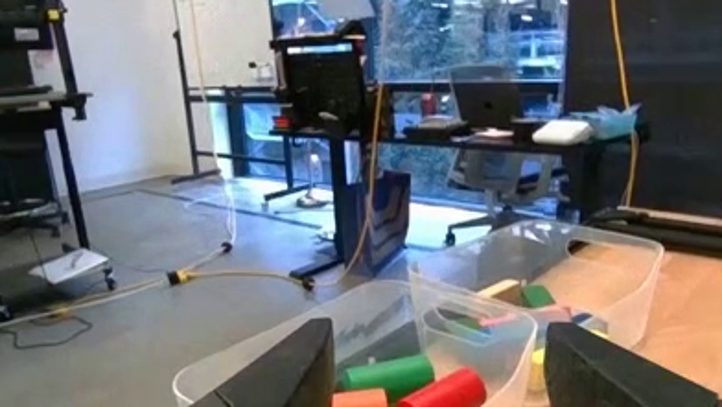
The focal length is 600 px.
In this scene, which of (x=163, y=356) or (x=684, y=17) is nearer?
(x=163, y=356)

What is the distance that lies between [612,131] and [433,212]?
1.654 meters

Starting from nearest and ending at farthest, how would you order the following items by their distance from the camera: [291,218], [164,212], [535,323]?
[535,323]
[291,218]
[164,212]

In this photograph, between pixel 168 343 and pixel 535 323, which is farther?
pixel 168 343

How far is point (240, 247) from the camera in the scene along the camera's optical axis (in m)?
3.588

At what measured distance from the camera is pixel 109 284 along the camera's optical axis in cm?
305.9

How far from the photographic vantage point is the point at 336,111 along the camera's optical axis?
2500mm

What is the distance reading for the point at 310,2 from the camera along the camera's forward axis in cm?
385.0

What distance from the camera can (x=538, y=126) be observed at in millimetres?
2117

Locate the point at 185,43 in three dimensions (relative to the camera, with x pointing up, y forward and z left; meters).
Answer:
(1.200, 4.608, 1.324)

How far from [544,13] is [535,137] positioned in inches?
58.76

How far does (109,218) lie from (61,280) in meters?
1.549

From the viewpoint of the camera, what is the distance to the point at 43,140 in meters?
2.873

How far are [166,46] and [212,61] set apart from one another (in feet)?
2.486

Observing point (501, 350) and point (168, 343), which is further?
point (168, 343)

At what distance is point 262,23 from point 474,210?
1.789 metres

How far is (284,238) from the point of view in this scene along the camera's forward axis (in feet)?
12.120

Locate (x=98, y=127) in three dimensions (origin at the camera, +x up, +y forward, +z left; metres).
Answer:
(0.565, 4.583, 1.984)

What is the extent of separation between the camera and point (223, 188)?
4826 millimetres

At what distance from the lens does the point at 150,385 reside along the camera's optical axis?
6.842 feet

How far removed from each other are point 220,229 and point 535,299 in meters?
3.575

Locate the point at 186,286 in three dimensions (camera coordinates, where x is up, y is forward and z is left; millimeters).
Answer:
(-421, 3002, 878)

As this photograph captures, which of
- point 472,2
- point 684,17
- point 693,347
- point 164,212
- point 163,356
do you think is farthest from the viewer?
point 164,212
